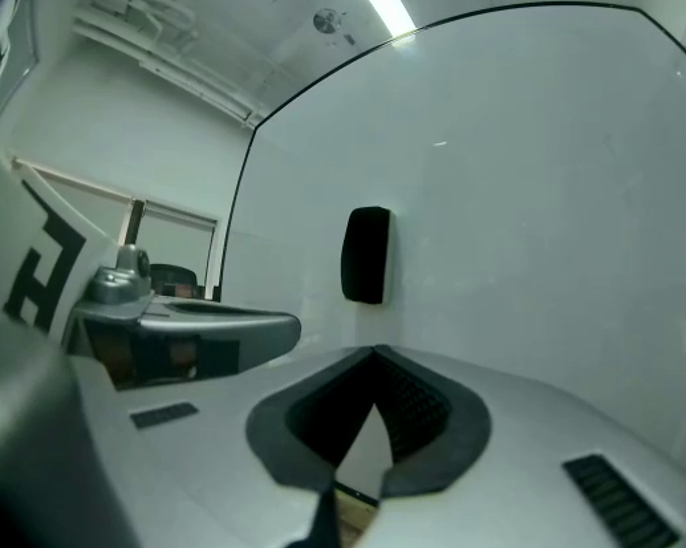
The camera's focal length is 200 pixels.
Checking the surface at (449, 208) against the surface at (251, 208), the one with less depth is the surface at (449, 208).
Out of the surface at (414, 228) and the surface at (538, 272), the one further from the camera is the surface at (414, 228).
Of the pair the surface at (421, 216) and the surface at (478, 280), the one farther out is the surface at (421, 216).
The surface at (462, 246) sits 0.181 m from the camera.
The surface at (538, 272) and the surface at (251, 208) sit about 0.561 m from each other.
